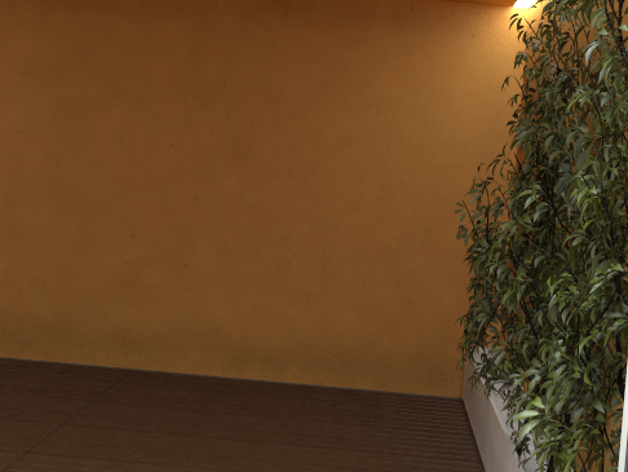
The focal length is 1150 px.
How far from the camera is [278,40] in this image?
8697 millimetres

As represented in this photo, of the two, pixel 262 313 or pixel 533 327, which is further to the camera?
pixel 262 313

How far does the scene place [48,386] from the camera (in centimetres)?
801

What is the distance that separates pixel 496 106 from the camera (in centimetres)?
861

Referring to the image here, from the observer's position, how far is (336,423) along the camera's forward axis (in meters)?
7.53

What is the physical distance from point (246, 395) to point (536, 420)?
5.22 metres

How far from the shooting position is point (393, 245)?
8.73 m

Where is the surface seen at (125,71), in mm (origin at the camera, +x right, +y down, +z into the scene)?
(-1432, -1255, 8788)

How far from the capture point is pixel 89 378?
8375 millimetres

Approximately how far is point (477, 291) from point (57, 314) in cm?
480

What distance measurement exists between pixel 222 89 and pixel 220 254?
4.11ft

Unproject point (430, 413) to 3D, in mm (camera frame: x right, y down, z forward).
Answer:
(821, 1236, 8068)

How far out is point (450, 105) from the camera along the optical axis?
863 centimetres

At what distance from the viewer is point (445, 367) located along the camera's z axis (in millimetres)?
8753

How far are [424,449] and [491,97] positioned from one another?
292 centimetres

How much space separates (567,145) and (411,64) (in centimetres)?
451

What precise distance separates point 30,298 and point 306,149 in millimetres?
2399

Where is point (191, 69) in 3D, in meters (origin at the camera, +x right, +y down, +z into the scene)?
(-0.93, -1.27, 8.75)

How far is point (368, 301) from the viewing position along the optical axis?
28.8 feet

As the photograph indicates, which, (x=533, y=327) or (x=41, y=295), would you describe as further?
(x=41, y=295)

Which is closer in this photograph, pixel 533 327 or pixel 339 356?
pixel 533 327
